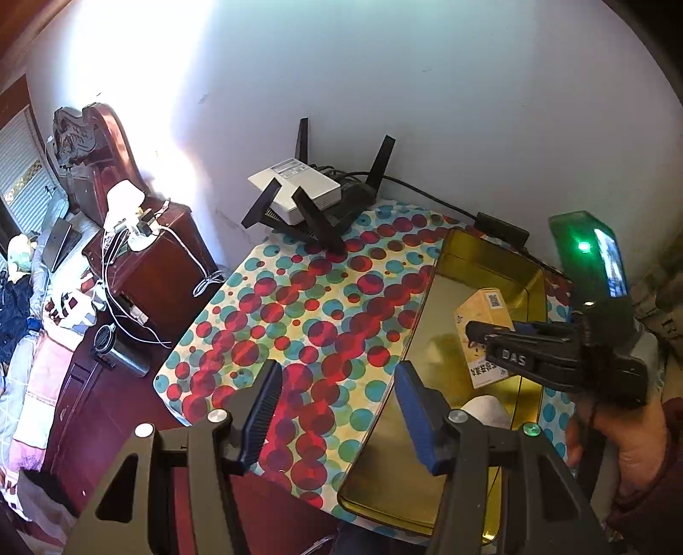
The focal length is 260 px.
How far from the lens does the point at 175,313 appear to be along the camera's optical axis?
34.60 inches

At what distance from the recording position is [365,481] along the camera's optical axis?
0.199 meters

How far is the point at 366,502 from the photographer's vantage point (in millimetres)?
185

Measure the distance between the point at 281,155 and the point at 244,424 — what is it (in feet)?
1.688

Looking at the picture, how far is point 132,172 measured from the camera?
714 millimetres

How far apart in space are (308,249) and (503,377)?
290 millimetres

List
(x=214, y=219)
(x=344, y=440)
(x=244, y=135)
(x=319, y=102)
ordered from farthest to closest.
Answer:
(x=214, y=219) > (x=244, y=135) > (x=319, y=102) > (x=344, y=440)

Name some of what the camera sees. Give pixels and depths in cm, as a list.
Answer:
- wooden nightstand (150,261): 68.8 cm
- yellow box (483,312): 21.3 cm
- gold tray (427,308): 30.4 cm
- dotted tablecloth (299,316): 30.5 cm
- white wad (487,410): 19.0 cm

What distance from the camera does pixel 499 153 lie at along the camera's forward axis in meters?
0.285

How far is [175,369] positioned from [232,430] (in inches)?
10.01

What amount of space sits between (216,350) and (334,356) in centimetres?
13.9

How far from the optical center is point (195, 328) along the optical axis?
29.4cm

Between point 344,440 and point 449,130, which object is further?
point 449,130

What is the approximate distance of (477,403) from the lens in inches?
7.90

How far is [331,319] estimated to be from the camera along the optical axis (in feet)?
0.992

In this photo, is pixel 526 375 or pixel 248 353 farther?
pixel 248 353

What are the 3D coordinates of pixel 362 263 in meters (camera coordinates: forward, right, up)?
(0.348, 0.034, 0.041)

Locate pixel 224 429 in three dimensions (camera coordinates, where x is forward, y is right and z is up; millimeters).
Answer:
(70, -36, -43)
